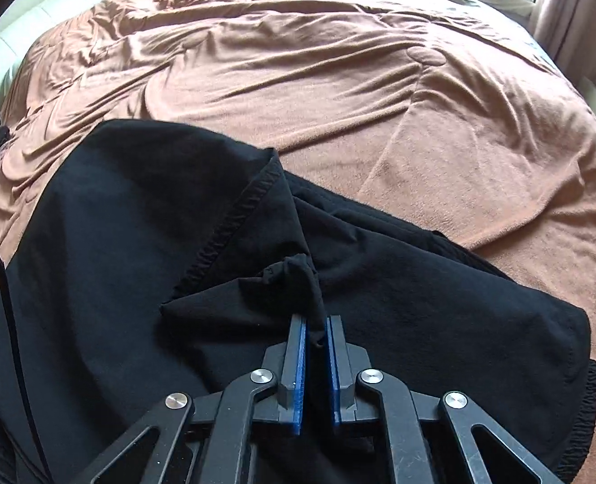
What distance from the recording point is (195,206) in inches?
6.22

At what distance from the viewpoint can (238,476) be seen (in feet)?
0.128

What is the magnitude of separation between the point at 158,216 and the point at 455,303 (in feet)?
0.573

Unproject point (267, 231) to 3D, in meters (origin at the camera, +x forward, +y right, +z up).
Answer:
(0.133, -0.015, 0.005)

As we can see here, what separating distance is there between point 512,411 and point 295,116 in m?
0.254

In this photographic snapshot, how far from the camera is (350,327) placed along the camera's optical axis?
0.412 ft

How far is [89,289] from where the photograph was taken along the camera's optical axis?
129 millimetres

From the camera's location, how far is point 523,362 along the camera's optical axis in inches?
3.98

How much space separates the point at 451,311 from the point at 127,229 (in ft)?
0.622

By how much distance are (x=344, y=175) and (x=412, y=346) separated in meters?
0.114

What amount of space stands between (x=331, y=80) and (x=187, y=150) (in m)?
0.157

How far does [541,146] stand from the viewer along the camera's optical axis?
0.588 feet

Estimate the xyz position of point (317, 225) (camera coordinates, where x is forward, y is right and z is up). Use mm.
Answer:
(145, 10, 8)

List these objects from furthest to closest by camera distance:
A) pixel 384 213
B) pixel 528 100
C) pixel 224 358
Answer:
pixel 528 100 → pixel 384 213 → pixel 224 358

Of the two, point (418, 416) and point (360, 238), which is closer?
point (418, 416)

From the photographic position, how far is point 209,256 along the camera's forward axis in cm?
13.7

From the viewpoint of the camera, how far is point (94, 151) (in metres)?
0.185

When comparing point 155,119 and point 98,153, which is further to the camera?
point 155,119

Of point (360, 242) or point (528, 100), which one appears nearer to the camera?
point (360, 242)

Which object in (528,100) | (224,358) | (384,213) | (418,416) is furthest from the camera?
(528,100)

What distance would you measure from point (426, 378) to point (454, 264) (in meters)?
0.059

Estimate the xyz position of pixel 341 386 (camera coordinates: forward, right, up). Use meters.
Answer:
(0.069, 0.012, -0.039)

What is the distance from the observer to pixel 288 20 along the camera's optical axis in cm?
29.6
